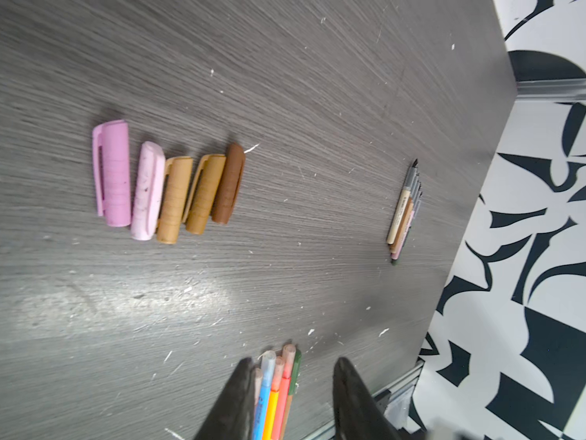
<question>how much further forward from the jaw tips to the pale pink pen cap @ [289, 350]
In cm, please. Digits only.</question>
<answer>15.9</answer>
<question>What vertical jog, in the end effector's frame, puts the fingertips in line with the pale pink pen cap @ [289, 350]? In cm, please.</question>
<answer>down 18.3</answer>
